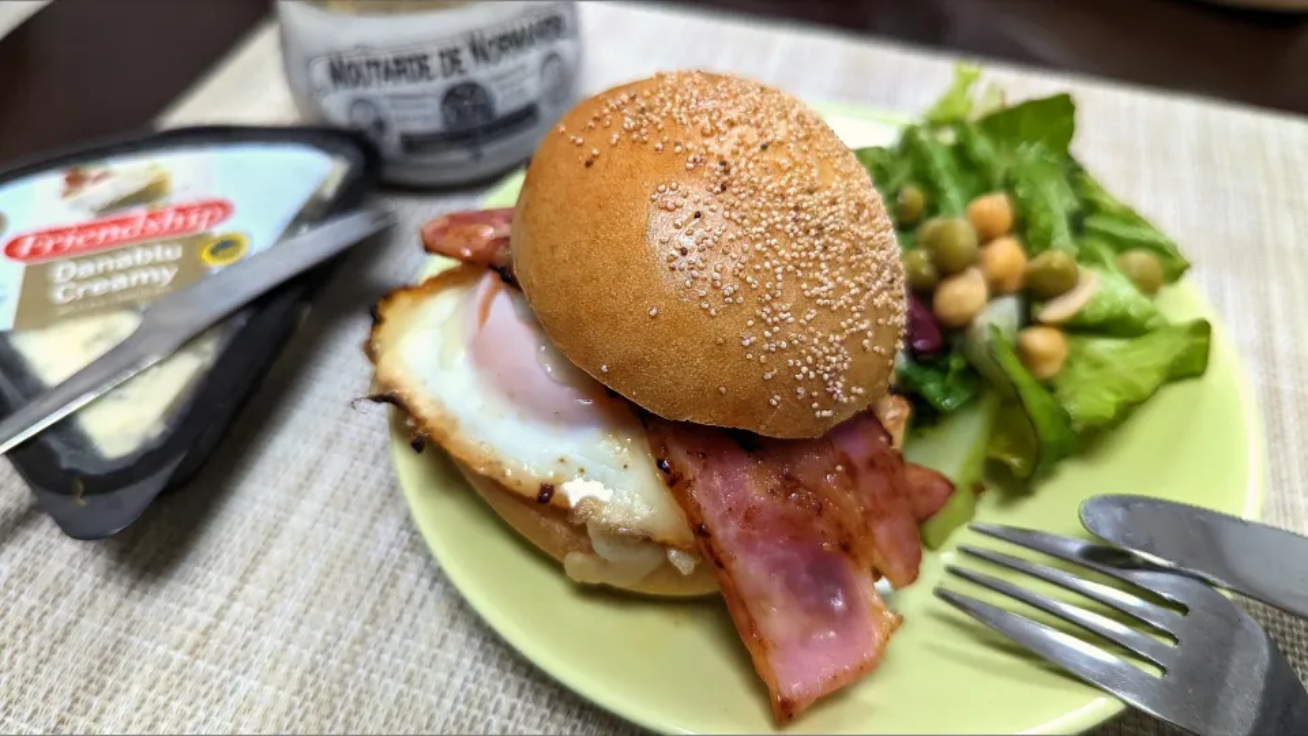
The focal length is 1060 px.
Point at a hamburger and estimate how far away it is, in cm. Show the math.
Location: (683, 365)
Opposite edges: (547, 136), (868, 671)
Size in pixels = sqrt((868 - 547)^2 + (671 - 136)^2) = 624 px
Real size: about 13.7 cm
Distance = focal length * real size / size in pixels = 1060 * 13.7 / 624 = 23.3 cm
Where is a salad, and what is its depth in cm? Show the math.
Location: (1019, 295)
Opposite edges: (978, 70), (1044, 474)
Size in pixels = sqrt((1044 - 978)^2 + (474 - 70)^2) = 409 px
Real size: about 11.4 cm
Distance = focal length * real size / size in pixels = 1060 * 11.4 / 409 = 29.5 cm
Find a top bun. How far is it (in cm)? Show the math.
Location: (711, 255)
Opposite edges: (542, 143), (889, 372)
Size in pixels = sqrt((889 - 542)^2 + (372 - 143)^2) = 416 px
Real size: about 8.9 cm
Distance = focal length * real size / size in pixels = 1060 * 8.9 / 416 = 22.7 cm
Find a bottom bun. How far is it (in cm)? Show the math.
Location: (581, 545)
Opposite edges: (455, 464), (714, 592)
Size in pixels = sqrt((714 - 455)^2 + (592 - 464)^2) = 289 px
Real size: about 6.5 cm
Distance = focal length * real size / size in pixels = 1060 * 6.5 / 289 = 23.8 cm
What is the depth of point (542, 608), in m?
0.238
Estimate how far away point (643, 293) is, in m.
0.219
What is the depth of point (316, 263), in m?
0.300
